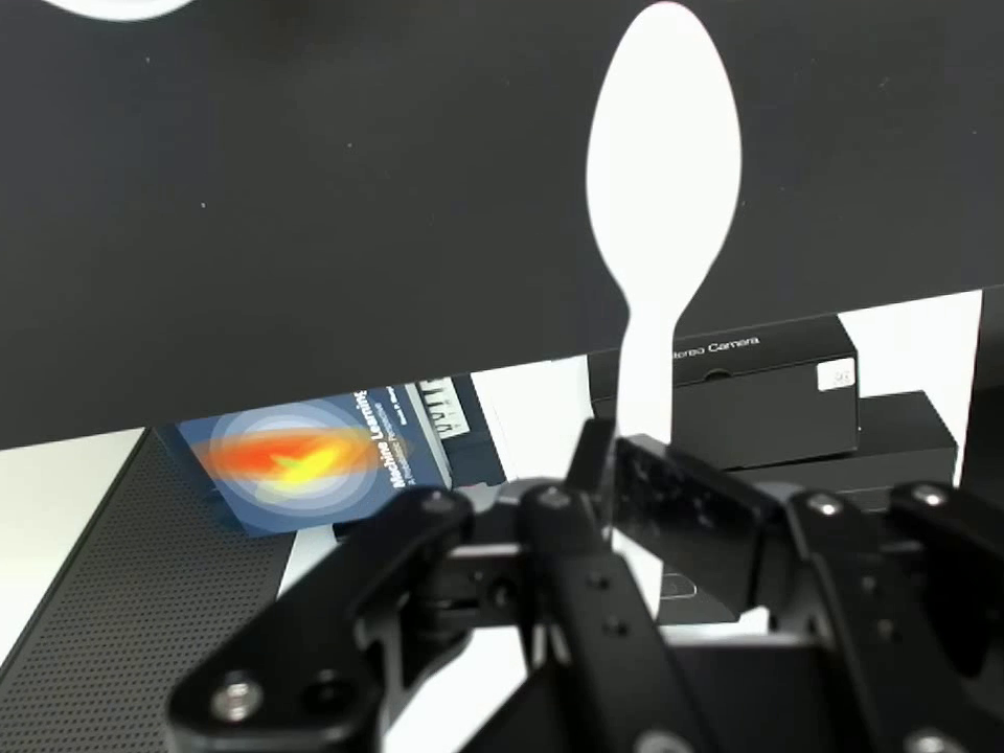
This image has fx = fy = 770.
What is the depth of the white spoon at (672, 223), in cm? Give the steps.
True size ≈ 3.4 cm
Opposite edges: (589, 211), (727, 231)
Size in the image = √((727 - 589)² + (231 - 211)²) = 139 px
Distance = focal length · true size / size in the image = 770 · 3.4 / 139 = 18.8 cm
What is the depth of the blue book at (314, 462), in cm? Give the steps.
True size ≈ 25.5 cm
Opposite edges: (205, 482), (438, 441)
Size in the image = √((438 - 205)² + (482 - 441)²) = 237 px
Distance = focal length · true size / size in the image = 770 · 25.5 / 237 = 82.8 cm
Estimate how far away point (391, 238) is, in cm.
39.1
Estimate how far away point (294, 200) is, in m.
0.381
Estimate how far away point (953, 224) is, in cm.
37.6
